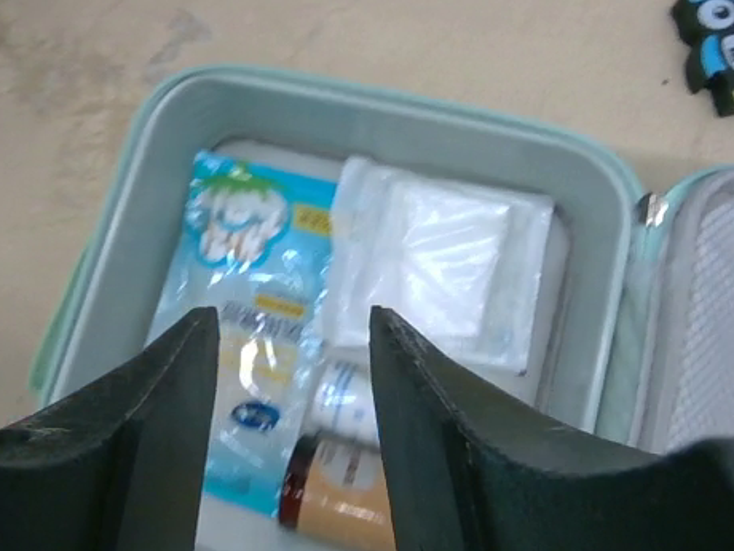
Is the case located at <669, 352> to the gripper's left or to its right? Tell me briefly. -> The case located at <669, 352> lies to the gripper's right.
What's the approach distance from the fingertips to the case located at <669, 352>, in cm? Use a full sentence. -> In the gripper's forward direction, the gap from the tips to the case located at <669, 352> measures 3.1 centimeters.
